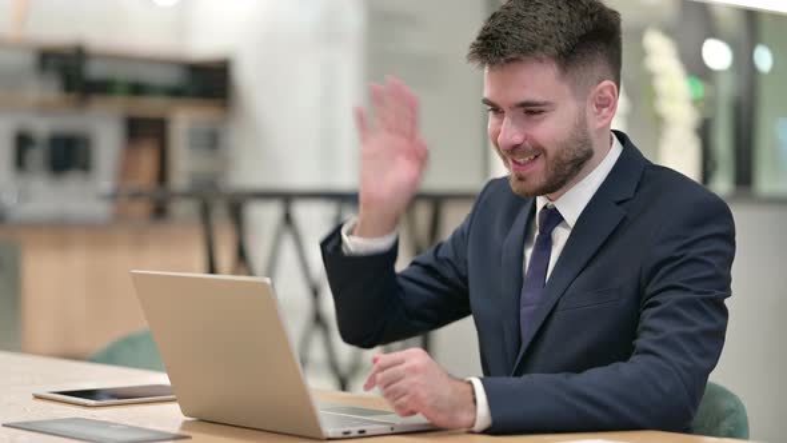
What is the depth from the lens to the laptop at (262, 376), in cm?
168.5
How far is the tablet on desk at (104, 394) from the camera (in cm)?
203.5
